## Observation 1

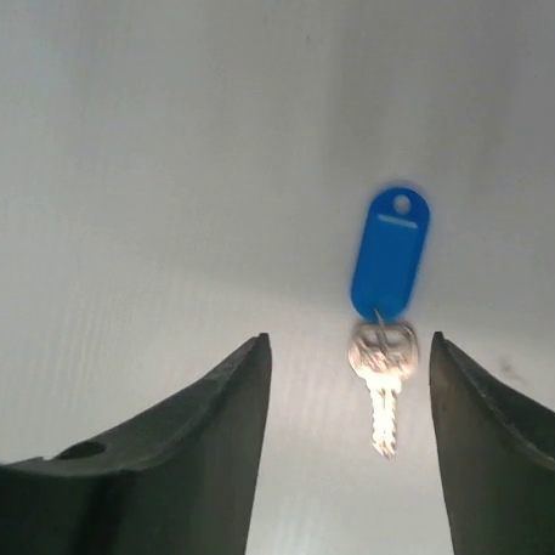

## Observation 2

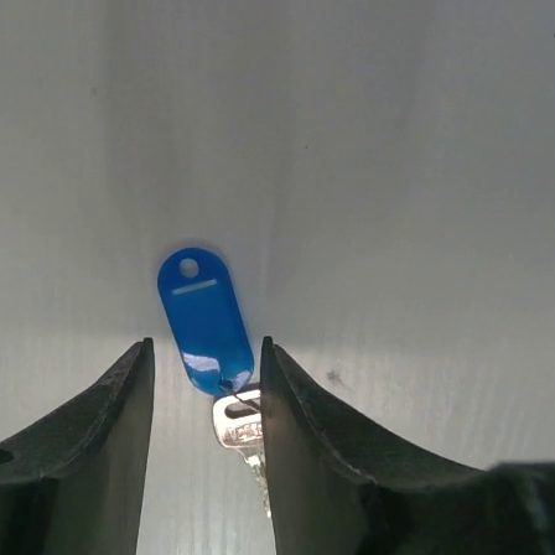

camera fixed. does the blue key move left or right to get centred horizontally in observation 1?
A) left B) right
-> A)
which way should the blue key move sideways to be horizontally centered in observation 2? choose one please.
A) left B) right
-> B)
